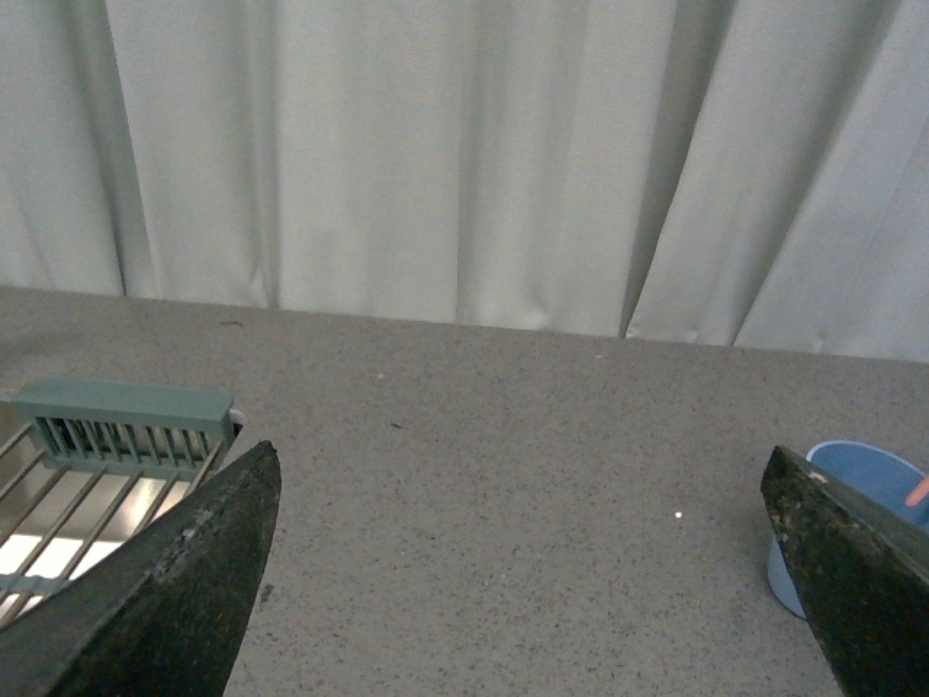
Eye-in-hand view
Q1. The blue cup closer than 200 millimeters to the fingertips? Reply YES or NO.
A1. NO

